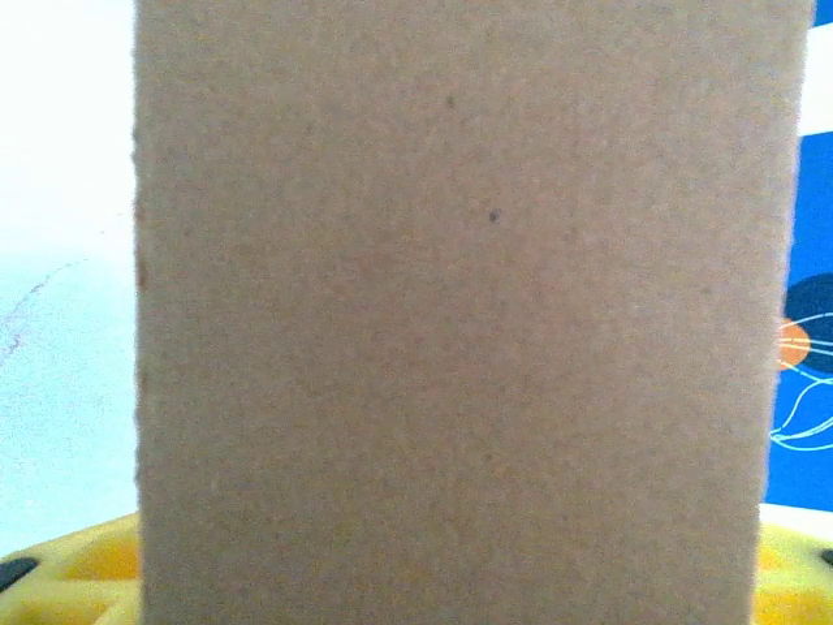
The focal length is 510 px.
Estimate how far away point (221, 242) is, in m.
0.04
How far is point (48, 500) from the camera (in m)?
0.18
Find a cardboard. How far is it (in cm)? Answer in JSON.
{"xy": [461, 250], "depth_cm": 4.4}
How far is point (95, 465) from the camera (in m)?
0.20
